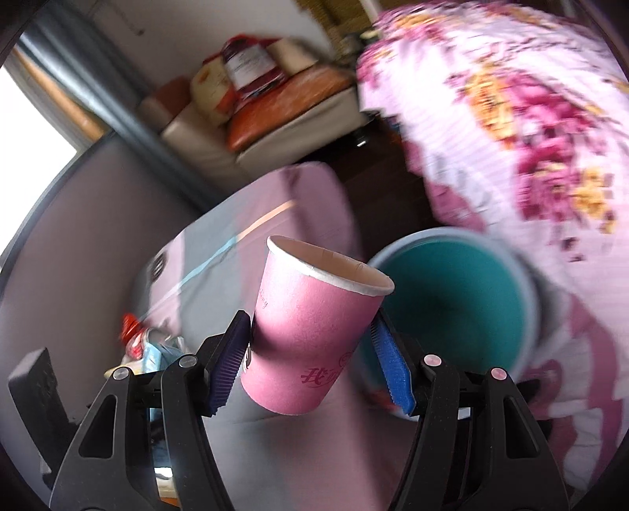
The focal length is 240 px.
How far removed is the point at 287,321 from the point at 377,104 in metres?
0.662

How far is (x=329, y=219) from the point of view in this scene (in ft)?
1.612

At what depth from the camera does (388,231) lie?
2.962 ft

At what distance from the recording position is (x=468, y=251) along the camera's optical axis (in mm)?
276

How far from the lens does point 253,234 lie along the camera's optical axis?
14.46 inches

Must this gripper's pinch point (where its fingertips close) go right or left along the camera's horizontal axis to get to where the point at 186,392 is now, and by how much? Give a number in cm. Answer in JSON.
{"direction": "left", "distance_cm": 3.9}

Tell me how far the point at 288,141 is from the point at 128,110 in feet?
2.533

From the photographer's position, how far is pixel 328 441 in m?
0.172

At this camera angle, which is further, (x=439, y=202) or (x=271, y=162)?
(x=271, y=162)

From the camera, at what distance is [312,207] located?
1.452 ft

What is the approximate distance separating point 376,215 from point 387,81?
1.954ft

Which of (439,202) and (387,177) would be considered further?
(387,177)

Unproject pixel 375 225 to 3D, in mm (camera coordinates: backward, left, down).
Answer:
(-948, -262, -115)

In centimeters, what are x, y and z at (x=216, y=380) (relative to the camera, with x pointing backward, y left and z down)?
(-7.3, 3.3, 4.5)

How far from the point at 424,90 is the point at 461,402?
1.487ft

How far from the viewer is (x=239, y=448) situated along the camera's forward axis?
19.9 cm

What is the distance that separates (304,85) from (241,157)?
454 mm

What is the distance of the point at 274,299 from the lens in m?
0.097

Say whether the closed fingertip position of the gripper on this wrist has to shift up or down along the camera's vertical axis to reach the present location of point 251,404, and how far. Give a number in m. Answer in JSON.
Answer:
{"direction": "down", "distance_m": 0.130}

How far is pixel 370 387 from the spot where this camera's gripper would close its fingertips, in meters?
0.158

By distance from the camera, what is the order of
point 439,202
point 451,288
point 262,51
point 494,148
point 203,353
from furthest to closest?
point 262,51
point 439,202
point 451,288
point 494,148
point 203,353

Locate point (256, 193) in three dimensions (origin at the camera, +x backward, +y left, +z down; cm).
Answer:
(-43.1, 10.1, -11.3)

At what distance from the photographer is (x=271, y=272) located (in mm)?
100

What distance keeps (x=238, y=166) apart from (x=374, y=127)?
30.02 inches

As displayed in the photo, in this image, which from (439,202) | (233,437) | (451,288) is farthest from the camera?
(439,202)

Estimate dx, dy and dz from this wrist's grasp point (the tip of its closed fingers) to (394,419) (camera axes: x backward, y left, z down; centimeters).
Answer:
(-9.6, -9.8, 16.0)
